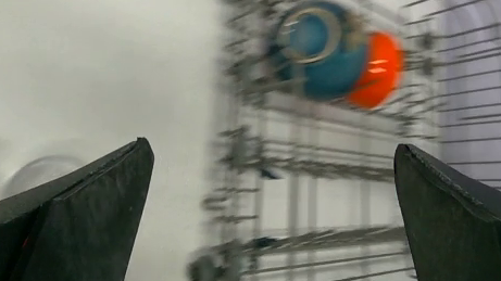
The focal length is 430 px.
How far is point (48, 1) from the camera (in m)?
0.39
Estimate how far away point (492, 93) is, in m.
0.85
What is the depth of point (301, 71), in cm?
45.9
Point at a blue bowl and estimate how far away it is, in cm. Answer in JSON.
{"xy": [317, 42], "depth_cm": 45.1}
